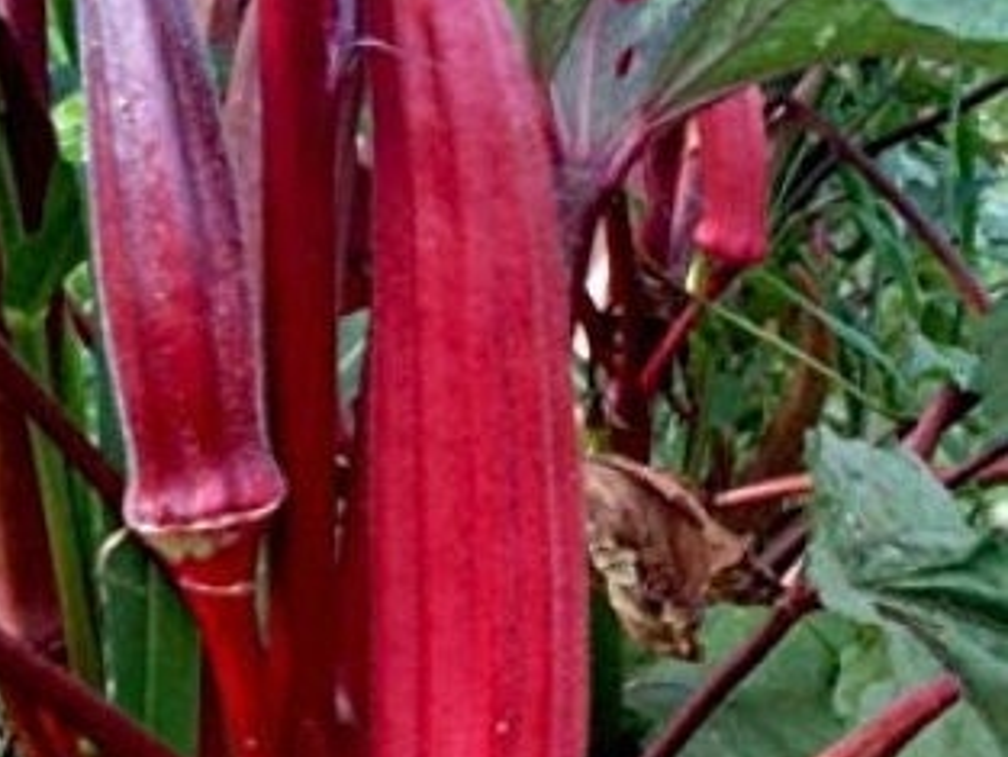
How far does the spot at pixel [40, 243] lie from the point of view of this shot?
21.4 in

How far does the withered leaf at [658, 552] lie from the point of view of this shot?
23.6 in

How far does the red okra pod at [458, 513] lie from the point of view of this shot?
17.6 in

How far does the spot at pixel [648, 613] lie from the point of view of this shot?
23.7 in

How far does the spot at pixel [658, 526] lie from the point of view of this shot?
23.6 in

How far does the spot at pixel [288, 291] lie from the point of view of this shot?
17.6 in

